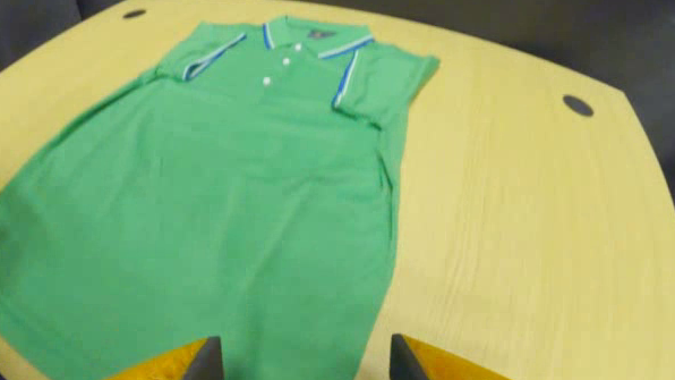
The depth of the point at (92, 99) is 38 cm.
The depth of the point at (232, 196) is 29 cm.
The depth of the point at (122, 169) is 30 cm.
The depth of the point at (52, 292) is 21 cm.
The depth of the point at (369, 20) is 58 cm.
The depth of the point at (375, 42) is 50 cm.
